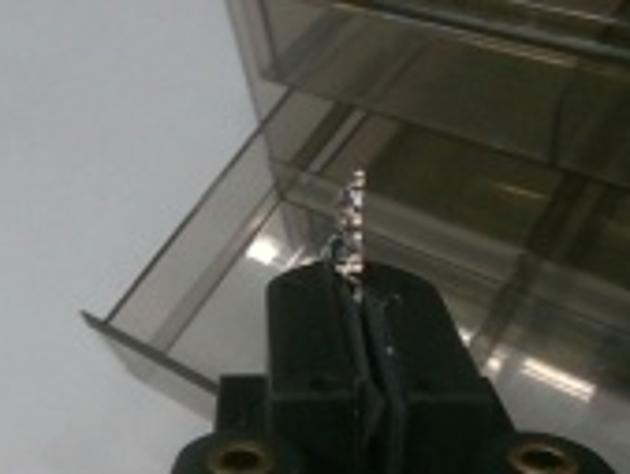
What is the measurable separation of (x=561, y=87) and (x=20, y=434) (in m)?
0.180

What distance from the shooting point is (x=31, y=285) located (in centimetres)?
27.7

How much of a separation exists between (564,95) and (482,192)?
41mm

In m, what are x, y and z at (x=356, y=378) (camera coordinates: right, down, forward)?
(0.004, 0.014, 0.081)

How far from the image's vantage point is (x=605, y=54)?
0.152 m

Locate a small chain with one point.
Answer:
(352, 225)

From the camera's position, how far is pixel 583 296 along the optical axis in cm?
18.8

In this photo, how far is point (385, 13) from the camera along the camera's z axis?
0.571 feet

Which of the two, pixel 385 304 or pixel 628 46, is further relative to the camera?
pixel 628 46

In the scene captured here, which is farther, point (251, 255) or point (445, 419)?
point (251, 255)

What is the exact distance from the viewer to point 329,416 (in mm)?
77

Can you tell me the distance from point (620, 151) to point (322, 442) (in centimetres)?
10.8

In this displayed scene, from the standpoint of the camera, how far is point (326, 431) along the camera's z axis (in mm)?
78

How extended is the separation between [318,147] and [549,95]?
0.221 ft

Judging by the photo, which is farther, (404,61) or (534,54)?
(404,61)

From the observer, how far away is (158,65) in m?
0.349

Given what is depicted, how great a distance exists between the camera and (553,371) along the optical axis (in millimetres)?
226

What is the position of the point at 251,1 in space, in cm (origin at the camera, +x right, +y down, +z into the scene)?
(-1.5, -5.4, 19.2)
